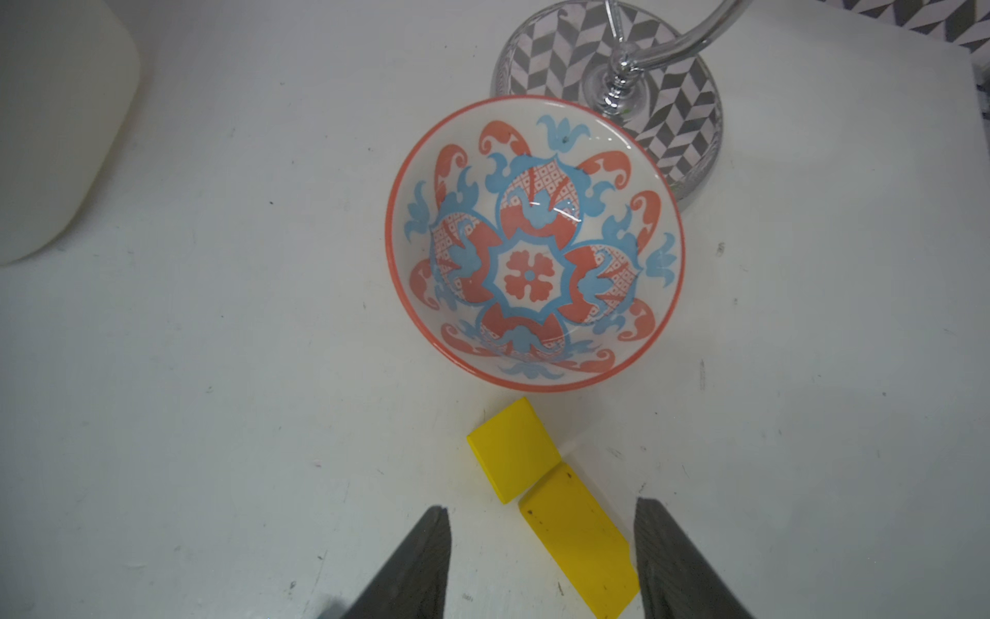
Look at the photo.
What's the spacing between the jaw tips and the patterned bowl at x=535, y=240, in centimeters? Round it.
around 13 centimeters

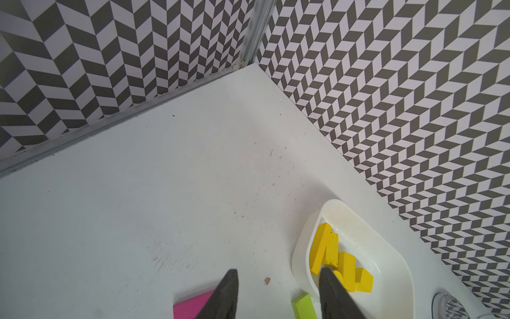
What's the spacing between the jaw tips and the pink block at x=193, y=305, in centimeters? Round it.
around 20 centimeters

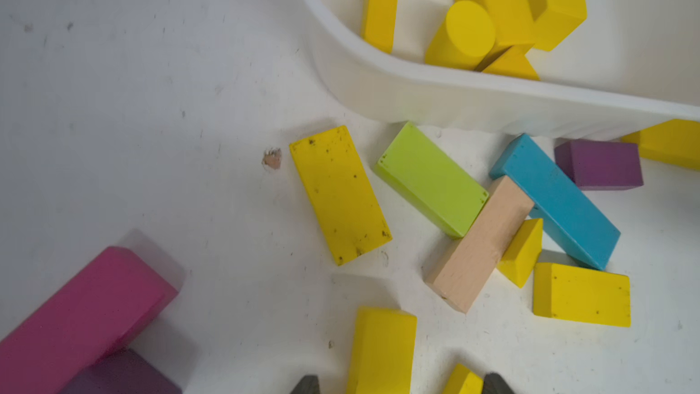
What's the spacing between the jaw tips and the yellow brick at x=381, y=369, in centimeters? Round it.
around 6 centimeters

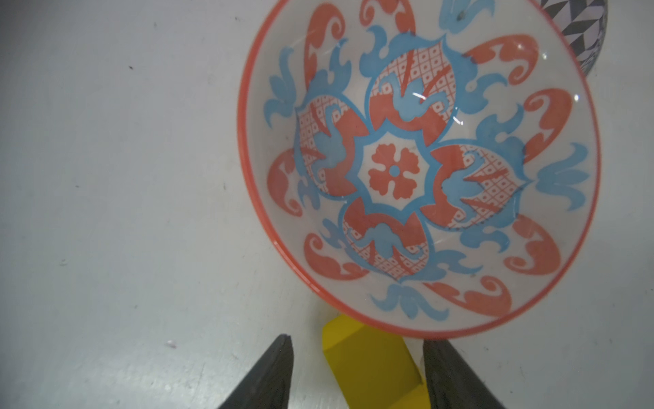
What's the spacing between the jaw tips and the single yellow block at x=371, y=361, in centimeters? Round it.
around 1 centimeter

